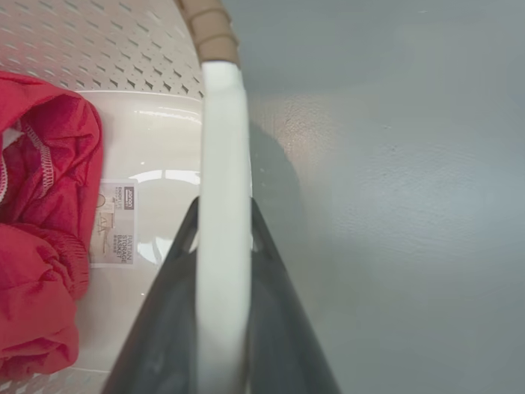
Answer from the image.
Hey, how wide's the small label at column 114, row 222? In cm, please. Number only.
2.6
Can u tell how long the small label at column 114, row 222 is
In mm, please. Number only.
54
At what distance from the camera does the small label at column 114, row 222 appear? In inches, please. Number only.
9.1
